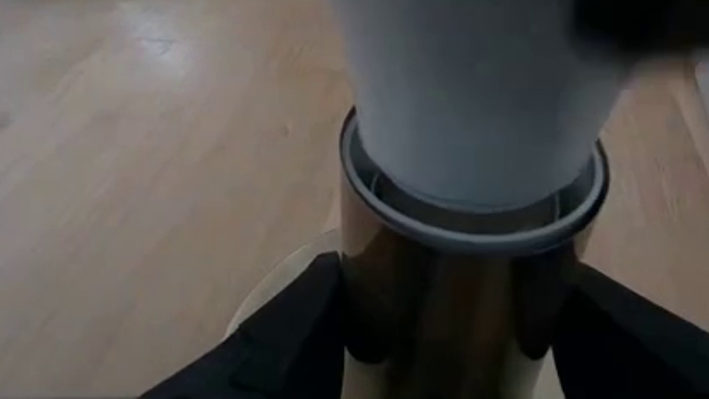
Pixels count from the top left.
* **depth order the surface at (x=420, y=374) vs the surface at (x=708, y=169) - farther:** The surface at (x=708, y=169).
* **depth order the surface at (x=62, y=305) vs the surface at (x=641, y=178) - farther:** The surface at (x=641, y=178).
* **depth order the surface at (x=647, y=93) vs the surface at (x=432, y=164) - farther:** The surface at (x=647, y=93).
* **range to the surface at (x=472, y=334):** 8 cm.
